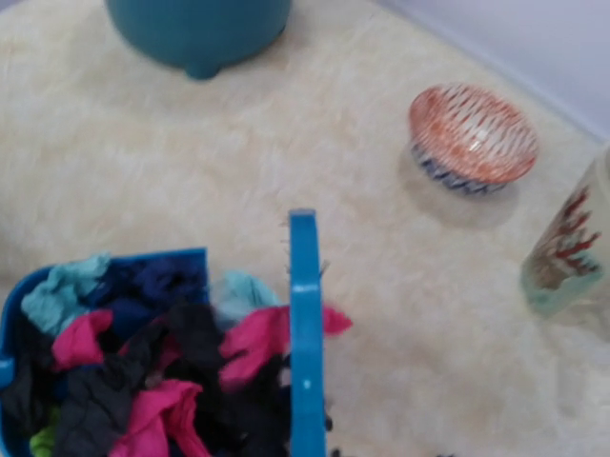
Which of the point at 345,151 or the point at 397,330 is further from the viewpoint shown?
the point at 345,151

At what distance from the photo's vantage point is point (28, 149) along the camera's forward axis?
425 mm

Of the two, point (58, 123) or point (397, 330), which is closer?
point (397, 330)

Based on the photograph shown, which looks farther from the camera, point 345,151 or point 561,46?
point 561,46

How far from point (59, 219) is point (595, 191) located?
40.5cm

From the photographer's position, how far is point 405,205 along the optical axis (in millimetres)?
422

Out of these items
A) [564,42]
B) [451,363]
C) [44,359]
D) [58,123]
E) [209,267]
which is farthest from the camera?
[564,42]

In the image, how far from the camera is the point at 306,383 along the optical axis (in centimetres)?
11.1

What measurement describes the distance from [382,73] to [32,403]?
461 mm

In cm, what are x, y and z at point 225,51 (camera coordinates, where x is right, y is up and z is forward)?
(-7.4, 17.6, 46.3)

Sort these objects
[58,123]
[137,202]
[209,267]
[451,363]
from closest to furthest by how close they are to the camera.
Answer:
[451,363] → [209,267] → [137,202] → [58,123]

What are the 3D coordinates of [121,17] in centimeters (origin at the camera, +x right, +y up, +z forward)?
(-17.4, 20.5, 43.4)

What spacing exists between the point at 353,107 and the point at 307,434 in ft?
1.364

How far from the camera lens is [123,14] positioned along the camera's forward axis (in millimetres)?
428

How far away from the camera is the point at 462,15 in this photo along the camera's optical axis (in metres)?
0.564

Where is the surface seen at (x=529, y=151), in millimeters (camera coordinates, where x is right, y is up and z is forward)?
(202, 68, 401)

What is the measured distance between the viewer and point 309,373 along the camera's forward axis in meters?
0.111

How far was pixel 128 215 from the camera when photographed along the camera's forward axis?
0.393m

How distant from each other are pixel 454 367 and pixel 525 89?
37.4 centimetres

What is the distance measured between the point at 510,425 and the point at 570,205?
0.163 metres

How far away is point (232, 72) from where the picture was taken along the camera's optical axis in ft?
1.642

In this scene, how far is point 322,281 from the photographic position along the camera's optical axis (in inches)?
15.09

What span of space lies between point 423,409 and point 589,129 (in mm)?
400
